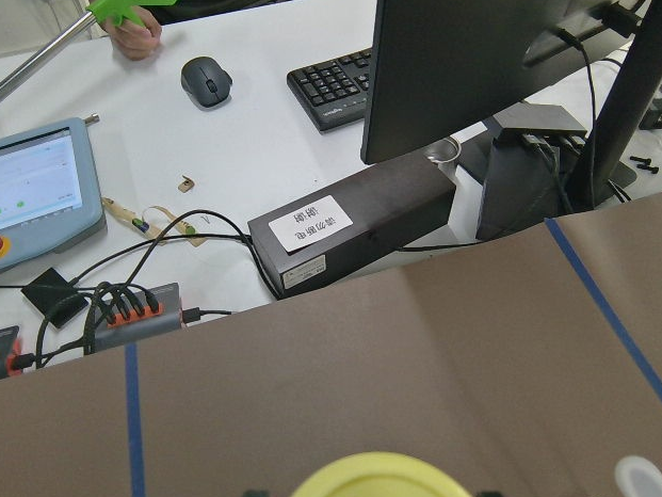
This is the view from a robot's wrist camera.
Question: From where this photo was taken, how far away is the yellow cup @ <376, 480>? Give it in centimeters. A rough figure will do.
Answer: About 18 cm.

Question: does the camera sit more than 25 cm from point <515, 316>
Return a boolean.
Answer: True

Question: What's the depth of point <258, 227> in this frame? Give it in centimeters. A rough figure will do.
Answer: About 54 cm from the camera.

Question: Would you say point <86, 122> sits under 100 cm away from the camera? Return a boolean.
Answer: True

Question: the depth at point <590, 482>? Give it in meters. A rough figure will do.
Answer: Maybe 0.35 m.

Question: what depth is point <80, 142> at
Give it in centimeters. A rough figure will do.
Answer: Close to 68 cm.

